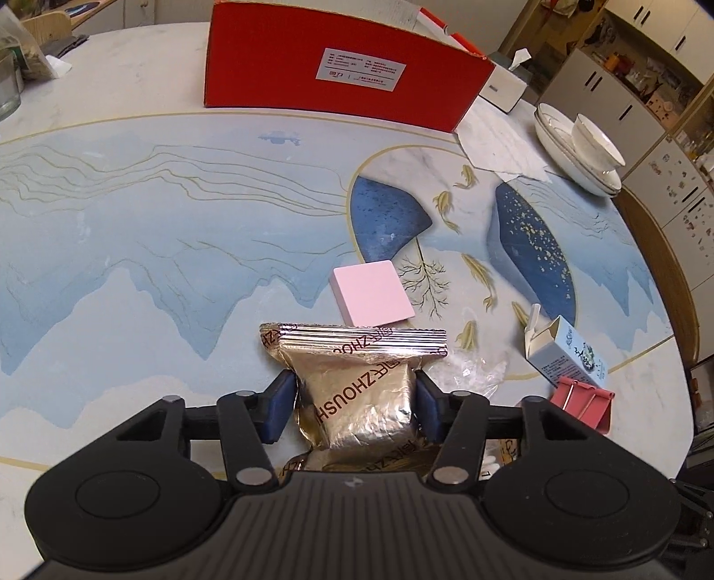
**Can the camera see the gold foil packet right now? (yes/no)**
yes

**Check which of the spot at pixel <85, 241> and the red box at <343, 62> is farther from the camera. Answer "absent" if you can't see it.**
the red box at <343, 62>

